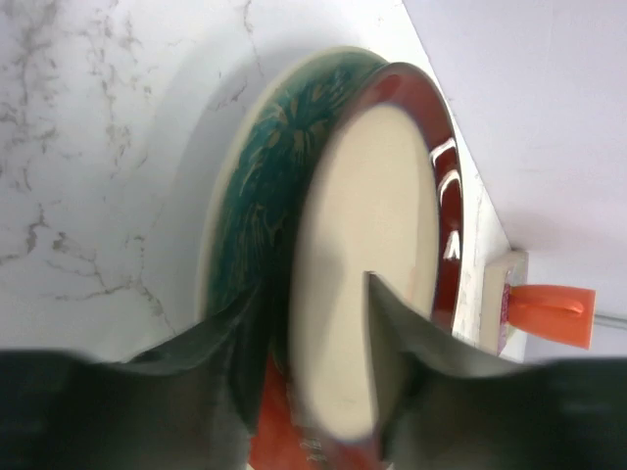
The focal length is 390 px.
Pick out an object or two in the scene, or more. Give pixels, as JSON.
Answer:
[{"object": "green patterned plate", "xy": [255, 186]}]

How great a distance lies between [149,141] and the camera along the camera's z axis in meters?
0.129

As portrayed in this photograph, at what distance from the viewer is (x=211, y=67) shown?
146 mm

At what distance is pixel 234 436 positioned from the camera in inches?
3.43

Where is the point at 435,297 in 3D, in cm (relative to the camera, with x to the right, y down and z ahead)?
(8.1, 4.2, 26.6)

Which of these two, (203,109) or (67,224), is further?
(203,109)

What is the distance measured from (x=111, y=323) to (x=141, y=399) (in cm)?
9.0

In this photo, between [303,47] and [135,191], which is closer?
[135,191]

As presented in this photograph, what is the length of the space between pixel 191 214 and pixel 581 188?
1.470 ft

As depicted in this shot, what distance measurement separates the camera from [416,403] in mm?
64

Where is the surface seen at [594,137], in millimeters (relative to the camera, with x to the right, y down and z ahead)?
(248, -89, 343)

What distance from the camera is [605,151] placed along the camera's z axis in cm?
35.6

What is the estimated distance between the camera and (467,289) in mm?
462

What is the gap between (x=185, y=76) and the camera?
0.138 metres

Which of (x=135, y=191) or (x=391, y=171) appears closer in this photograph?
(x=135, y=191)

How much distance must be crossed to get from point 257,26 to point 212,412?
0.153 m

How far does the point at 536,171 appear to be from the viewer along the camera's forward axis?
1.387 ft

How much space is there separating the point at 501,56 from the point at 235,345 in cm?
29.9
